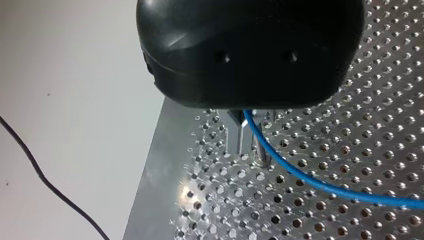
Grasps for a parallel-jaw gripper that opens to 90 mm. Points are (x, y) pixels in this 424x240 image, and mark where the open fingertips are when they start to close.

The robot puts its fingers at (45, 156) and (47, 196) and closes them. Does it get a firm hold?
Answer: No

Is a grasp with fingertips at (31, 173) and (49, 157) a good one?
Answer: Yes

